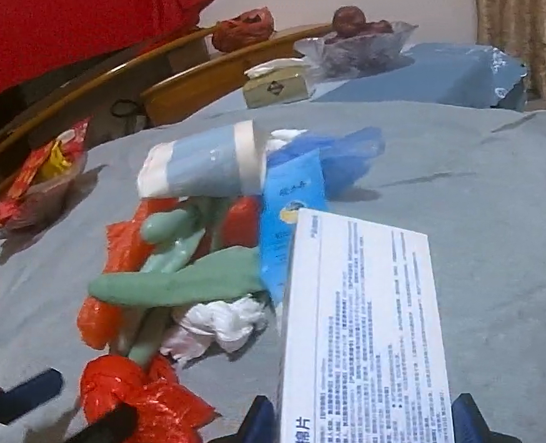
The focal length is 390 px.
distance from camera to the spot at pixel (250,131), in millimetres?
236 mm
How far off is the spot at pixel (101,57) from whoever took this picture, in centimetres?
133.8 cm
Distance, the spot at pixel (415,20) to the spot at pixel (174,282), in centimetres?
229.1 cm
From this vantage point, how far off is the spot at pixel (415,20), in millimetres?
1945 mm
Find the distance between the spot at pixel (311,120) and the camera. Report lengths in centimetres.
53.3 cm
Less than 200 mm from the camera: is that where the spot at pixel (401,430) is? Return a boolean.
true
